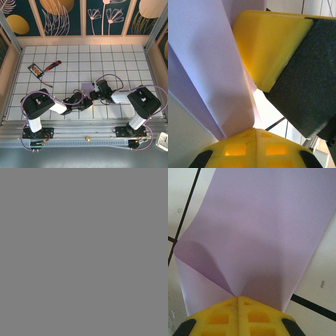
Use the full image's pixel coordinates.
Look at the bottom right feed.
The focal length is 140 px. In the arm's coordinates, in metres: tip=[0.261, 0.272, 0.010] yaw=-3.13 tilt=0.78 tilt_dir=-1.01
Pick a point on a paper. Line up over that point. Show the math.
Paper: pixel (263, 231)
Going straight down, the gripper lands at: (239, 303)
Gap right in the image: about 0.020 m
Gap up in the image: about 0.048 m
Image right, in the arm's axes = (cos(yaw), sin(yaw)) = (cos(-3.13), sin(-3.13)) = (-1.000, -0.012)
Image up, in the arm's axes = (-sin(yaw), cos(yaw)) = (0.012, -1.000)
Move = gap right * image right + gap up * image up = 0.020 * (-1.000, -0.012) + 0.048 * (0.012, -1.000) = (-0.019, -0.048) m
New position = tip + move = (0.261, 0.272) + (-0.019, -0.048) = (0.242, 0.224) m
Length of the move = sqrt((-0.019)^2 + (-0.048)^2) = 0.052 m
Lined up already (within 0.02 m)? 0.052 >= 0.02, so no
